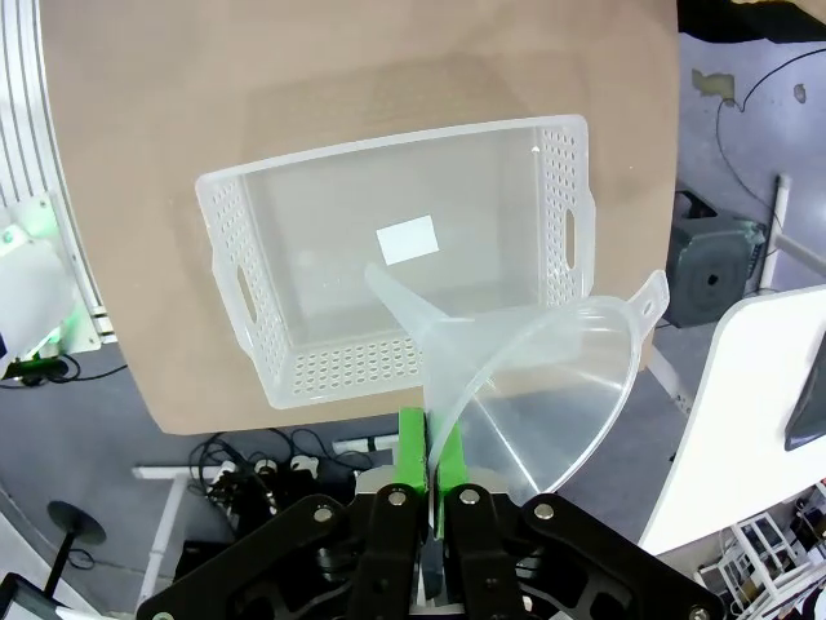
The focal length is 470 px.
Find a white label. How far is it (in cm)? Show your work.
Pixel: (407, 240)
Edge pixels: (381, 248), (433, 233)
Size in pixels = sqrt((433 - 381)**2 + (248 - 233)**2) = 54 px
Physical size ~ 4.9 cm
Depth = focal length * physical size / size in pixels = 470 * 4.9 / 54 = 42.6 cm
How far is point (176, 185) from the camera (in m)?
0.366
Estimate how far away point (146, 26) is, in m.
0.293
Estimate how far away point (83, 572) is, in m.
2.127
